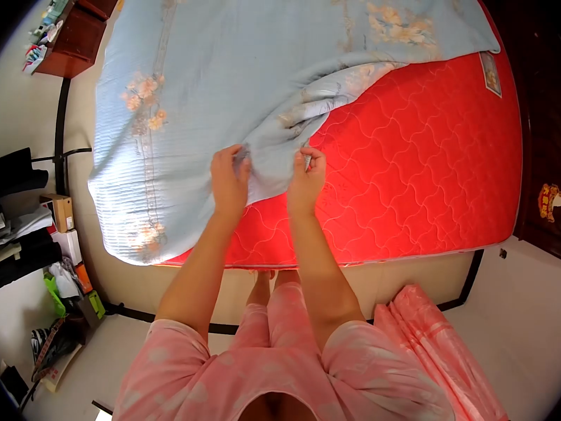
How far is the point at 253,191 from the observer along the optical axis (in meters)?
0.503

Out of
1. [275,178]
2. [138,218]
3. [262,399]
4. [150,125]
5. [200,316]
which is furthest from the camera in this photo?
[138,218]

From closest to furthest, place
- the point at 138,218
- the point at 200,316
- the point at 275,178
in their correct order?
the point at 200,316
the point at 275,178
the point at 138,218

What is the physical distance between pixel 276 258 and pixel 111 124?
83.4 cm

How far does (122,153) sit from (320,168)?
695 millimetres

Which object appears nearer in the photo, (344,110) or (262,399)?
(262,399)

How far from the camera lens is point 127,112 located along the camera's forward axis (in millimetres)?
594

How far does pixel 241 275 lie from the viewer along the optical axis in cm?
124.4

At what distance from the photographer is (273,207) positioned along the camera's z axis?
0.686 metres

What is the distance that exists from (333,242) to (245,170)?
0.445 metres

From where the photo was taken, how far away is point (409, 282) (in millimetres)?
1229

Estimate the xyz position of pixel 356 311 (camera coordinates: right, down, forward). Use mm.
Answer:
(137, 182, 343)

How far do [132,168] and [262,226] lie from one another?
0.533 meters

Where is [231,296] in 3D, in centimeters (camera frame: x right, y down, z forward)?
(-31.1, 53.8, 126.3)

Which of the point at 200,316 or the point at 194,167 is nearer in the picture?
the point at 200,316

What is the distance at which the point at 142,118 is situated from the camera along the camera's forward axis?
573 millimetres

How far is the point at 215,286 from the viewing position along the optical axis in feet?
1.165

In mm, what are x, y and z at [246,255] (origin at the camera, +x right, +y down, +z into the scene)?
(-120, 158, 734)

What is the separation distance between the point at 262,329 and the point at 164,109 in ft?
2.715

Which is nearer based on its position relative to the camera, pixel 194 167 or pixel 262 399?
pixel 262 399

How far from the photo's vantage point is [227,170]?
0.384 meters

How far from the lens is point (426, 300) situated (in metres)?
1.002

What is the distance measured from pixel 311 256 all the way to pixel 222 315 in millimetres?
1197
